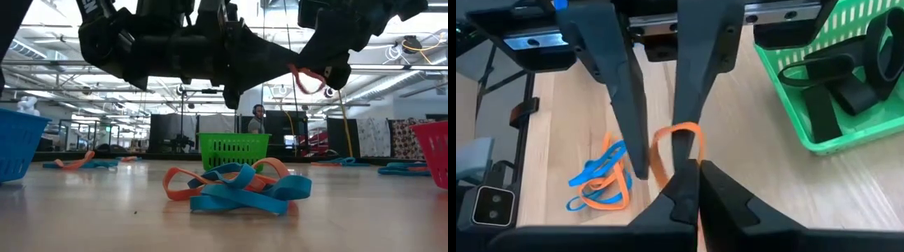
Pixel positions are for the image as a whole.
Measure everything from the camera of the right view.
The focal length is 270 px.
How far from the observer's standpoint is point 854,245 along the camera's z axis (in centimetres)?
3.6

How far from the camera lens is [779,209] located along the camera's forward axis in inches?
8.52

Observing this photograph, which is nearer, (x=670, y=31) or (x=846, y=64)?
(x=670, y=31)

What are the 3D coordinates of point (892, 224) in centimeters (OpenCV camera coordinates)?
(14.7, 6.8, 18.5)

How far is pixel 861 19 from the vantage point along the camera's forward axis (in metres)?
0.22

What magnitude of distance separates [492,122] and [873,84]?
222.5cm

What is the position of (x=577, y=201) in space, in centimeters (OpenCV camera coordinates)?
(-11.4, 8.4, 29.6)

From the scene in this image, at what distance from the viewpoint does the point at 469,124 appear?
6.305 ft

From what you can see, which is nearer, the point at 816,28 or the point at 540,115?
the point at 816,28

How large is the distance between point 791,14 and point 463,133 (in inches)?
91.63

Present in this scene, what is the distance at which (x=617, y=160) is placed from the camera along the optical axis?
0.922ft

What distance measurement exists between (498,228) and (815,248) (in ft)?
1.18

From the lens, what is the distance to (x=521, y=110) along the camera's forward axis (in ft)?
1.32

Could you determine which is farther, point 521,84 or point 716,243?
point 521,84

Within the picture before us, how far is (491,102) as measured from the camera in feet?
6.52

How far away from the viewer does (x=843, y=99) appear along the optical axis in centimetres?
21.5

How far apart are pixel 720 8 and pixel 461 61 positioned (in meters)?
3.10

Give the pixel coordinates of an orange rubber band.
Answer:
(681, 127)
